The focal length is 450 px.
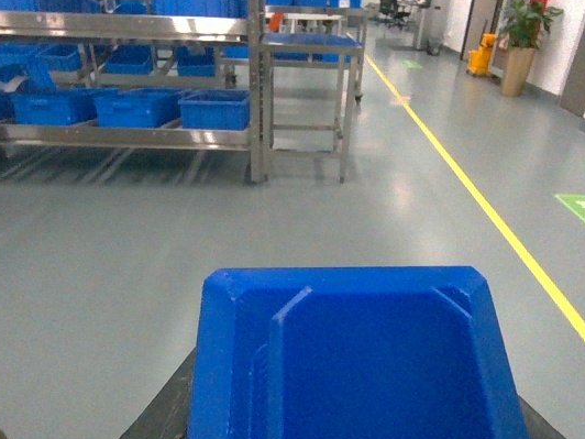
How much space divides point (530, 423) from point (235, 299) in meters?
0.050

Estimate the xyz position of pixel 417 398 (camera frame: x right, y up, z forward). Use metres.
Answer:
(0.018, -0.026, 0.062)

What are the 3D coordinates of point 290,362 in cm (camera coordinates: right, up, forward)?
(0.0, -2.0, 6.0)

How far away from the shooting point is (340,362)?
2.46 inches

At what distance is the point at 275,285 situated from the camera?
0.214 feet

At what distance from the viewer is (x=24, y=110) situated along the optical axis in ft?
7.863

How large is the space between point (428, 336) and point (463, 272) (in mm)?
13

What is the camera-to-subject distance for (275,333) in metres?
0.062

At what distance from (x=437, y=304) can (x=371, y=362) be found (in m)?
0.013

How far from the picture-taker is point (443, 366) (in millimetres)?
63

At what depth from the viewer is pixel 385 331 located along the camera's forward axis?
0.211 feet

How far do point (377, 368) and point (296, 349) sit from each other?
0.012 m

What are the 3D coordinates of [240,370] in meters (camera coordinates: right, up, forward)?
(-0.007, -0.021, 0.061)

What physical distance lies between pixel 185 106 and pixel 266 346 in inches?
95.85

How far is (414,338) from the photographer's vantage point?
0.064 m

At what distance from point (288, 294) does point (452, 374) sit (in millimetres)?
26

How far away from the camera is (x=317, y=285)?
0.213 ft

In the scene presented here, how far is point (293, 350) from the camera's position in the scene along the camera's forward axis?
0.061 meters
